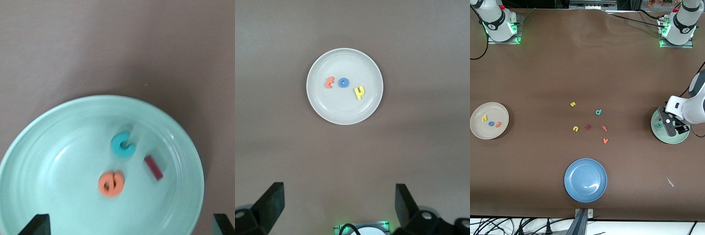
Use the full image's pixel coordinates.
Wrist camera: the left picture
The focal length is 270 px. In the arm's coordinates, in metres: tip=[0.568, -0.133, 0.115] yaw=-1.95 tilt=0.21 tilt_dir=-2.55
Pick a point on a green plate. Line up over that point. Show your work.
Green plate: at (27, 148)
Spot straight below the gripper: (118, 154)
Error right in the image ~ -0.085 m
Error up in the image ~ 0.016 m
Image right, in the arm's axes = (cos(yaw), sin(yaw)) = (cos(-1.95), sin(-1.95)) = (-0.370, -0.929)
Image up, in the arm's axes = (-sin(yaw), cos(yaw)) = (0.929, -0.370)
Move = error right * image right + error up * image up = -0.085 * (-0.370, -0.929) + 0.016 * (0.929, -0.370) = (0.046, 0.073) m
Goal = tip + move = (0.568, -0.133) + (0.046, 0.073) = (0.614, -0.060) m
Length of the move = sqrt(0.046**2 + 0.073**2) = 0.086 m
Lined up before moving (within 0.02 m)? 0.086 >= 0.02, so no
